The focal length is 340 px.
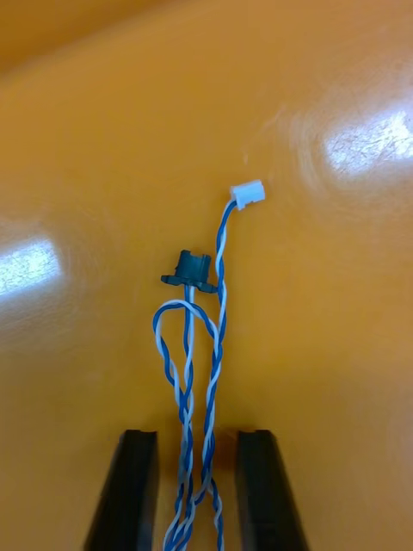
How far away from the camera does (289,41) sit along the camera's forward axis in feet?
0.299

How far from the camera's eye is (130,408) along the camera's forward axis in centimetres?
10.6

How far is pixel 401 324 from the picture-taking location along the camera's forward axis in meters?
0.098

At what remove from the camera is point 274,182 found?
96mm

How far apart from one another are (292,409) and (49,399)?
76mm

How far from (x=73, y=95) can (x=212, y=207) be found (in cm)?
5.1

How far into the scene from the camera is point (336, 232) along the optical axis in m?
0.096

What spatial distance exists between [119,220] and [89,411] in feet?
0.198

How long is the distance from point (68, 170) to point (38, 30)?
0.117 ft

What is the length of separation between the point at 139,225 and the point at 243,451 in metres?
0.069

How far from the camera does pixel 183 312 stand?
101 millimetres

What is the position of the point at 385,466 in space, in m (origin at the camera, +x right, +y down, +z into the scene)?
(0.057, 0.059, 0.103)

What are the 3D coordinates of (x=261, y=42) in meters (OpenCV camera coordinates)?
(0.017, -0.063, 0.092)

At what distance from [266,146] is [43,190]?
0.216 ft

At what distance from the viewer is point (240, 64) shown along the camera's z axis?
0.093 metres

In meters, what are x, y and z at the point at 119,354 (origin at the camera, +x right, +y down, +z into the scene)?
(-0.025, 0.024, 0.104)

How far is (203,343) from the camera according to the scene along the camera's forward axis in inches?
3.98

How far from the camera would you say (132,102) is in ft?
0.313
